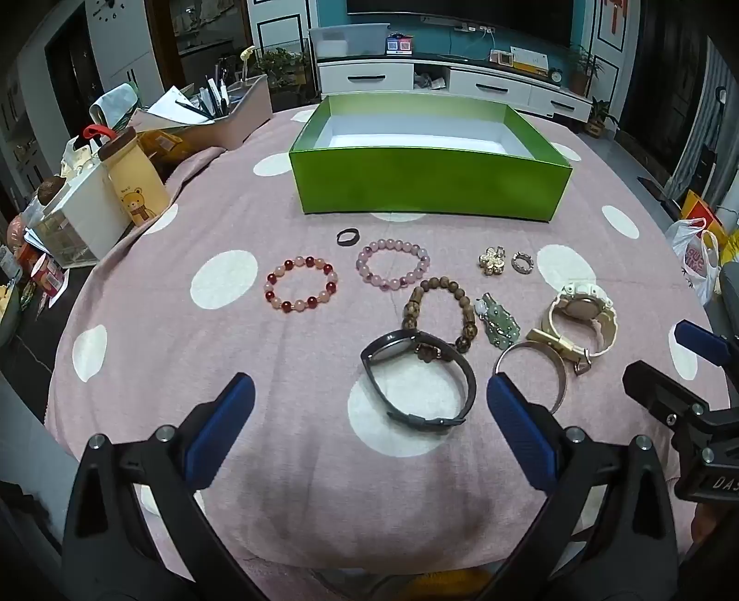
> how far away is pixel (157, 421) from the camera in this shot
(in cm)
Around 15.8 cm.
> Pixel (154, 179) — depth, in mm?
295 mm.
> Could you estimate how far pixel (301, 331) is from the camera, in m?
Roughly 0.205 m from the viewpoint.
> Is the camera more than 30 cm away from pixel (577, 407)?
Nope.
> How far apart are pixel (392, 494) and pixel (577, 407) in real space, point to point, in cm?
Roughly 14.5 cm in a straight line.
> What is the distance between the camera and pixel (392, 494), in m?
About 0.137 m.
